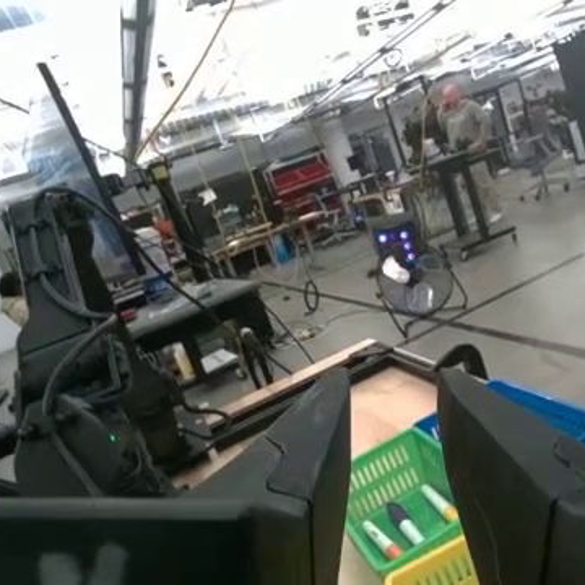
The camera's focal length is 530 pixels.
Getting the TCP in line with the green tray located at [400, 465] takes 4.6 centimetres right and 28.4 centimetres down.
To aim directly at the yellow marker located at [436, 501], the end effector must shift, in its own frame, down.
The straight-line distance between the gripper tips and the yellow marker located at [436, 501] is 41.2 centimetres.
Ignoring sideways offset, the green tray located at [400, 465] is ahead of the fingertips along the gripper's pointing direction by 33.1 centimetres.
